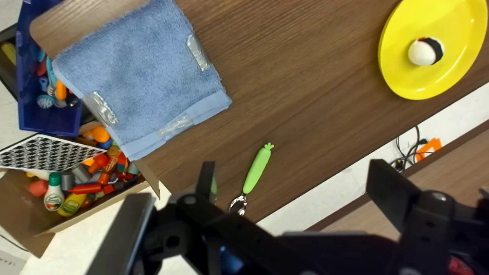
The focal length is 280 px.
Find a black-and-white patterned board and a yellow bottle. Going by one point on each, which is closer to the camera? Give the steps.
Black-and-white patterned board: at (49, 152), depth ≈ 83.3 cm
Yellow bottle: at (71, 205), depth ≈ 102.7 cm
Depths: 83.3 < 102.7
Closer to the camera: black-and-white patterned board
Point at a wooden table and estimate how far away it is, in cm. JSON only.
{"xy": [305, 96], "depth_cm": 43.8}
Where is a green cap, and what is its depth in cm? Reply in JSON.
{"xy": [54, 178], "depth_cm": 97.2}
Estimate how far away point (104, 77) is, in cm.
35.1
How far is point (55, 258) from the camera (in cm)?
123.0
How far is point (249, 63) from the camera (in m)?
0.399
